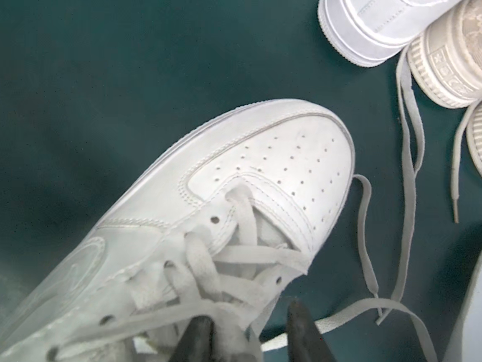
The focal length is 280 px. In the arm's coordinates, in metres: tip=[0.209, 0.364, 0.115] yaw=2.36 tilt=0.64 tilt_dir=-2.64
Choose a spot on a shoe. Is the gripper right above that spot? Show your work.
Shoe: pixel (249, 172)
Going straight down, the gripper lands at: (242, 319)
Gap right in the picture: about 0.012 m
Gap up in the picture: about 0.052 m
Picture right, in the arm's axes = (cos(yaw), sin(yaw)) = (cos(2.36), sin(2.36)) = (-0.710, 0.704)
Picture up, in the arm's axes = (-sin(yaw), cos(yaw)) = (-0.704, -0.710)
Move = gap right * picture right + gap up * picture up = 0.012 * (-0.710, 0.704) + 0.052 * (-0.704, -0.710) = (-0.045, -0.028) m
New position = tip + move = (0.209, 0.364) + (-0.045, -0.028) = (0.164, 0.336) m
Length of the move = sqrt((-0.045)^2 + (-0.028)^2) = 0.053 m
Lined up (within 0.02 m)? 0.053 >= 0.02, so no
